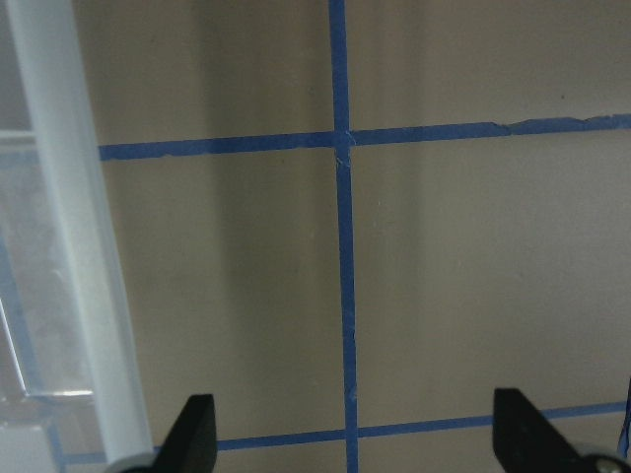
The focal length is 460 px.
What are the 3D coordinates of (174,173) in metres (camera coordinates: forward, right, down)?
(0.307, -0.096, -0.042)

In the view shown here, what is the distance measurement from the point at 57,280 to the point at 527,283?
0.345m

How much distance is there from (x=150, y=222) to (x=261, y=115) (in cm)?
10.6

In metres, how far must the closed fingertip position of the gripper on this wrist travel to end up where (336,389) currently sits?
0.217

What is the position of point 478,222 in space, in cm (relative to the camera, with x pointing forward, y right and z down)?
(33.2, 11.7, -1.0)

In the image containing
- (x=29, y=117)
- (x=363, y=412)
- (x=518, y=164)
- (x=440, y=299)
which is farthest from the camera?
(x=363, y=412)

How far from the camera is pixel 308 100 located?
0.298 meters

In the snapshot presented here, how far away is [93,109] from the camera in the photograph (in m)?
0.291

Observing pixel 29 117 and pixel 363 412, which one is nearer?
pixel 29 117

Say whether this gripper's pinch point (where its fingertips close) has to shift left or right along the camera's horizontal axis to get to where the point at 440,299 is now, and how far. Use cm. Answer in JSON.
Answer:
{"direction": "right", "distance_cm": 8.1}

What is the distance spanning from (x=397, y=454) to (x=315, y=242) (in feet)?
0.671

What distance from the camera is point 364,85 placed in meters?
0.298

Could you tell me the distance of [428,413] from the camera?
38.0 centimetres

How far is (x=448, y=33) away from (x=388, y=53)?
4.0 cm

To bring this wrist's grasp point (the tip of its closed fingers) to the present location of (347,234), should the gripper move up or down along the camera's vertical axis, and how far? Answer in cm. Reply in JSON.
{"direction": "up", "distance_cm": 5.9}

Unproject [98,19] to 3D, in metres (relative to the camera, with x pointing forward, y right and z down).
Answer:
(0.276, -0.133, -0.131)

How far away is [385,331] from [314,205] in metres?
0.115

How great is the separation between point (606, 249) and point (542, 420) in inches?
10.89

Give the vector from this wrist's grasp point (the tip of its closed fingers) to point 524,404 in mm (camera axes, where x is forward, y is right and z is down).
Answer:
(-30, 47, -10)

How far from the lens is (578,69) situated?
30.4cm

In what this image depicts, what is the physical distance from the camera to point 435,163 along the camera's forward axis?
0.317 m

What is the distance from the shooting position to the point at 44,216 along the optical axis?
0.309 meters

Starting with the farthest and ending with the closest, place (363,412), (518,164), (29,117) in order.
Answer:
(363,412), (518,164), (29,117)

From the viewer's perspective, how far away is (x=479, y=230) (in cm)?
33.4

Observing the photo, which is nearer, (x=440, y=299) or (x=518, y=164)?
(x=518, y=164)

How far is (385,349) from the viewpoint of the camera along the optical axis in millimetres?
359
